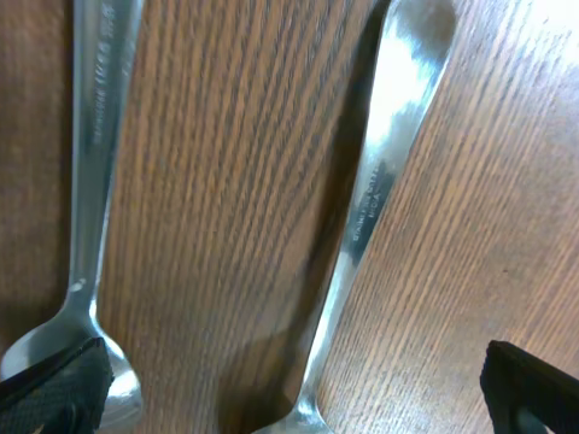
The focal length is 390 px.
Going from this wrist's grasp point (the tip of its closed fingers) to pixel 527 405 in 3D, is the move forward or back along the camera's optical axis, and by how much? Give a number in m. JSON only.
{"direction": "back", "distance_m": 0.018}

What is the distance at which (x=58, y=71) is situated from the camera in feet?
0.32

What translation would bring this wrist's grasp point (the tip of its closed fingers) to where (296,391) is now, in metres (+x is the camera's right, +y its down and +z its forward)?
(0.002, 0.029, 0.048)

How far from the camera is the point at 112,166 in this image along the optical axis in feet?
0.35

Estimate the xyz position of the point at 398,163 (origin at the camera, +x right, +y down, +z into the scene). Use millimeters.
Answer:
(31, -15, 112)

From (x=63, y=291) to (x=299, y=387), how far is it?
0.09 meters

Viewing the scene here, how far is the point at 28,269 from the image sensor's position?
0.12 m

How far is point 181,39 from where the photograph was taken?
0.315ft

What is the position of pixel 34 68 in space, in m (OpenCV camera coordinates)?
(-0.063, -0.037, 0.096)

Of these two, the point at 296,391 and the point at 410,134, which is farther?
the point at 296,391

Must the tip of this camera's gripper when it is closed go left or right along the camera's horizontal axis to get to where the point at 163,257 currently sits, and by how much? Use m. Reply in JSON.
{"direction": "left", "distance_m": 0.039}

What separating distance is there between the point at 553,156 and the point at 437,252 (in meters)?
0.04

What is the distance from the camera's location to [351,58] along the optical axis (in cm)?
10.0

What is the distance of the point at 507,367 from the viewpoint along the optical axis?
0.276ft

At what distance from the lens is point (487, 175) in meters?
0.12

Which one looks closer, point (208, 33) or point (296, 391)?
point (208, 33)

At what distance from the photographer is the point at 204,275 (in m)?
0.12

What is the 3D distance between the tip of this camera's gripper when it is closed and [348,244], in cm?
4.1

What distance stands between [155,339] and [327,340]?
5.8 centimetres

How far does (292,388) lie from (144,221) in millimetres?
81

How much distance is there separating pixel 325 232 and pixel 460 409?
0.10 metres

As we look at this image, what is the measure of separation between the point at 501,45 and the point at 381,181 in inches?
1.84

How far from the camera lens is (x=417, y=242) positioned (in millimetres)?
123

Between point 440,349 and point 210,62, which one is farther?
point 440,349

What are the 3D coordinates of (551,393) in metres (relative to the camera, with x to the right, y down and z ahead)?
(0.047, 0.032, 0.070)
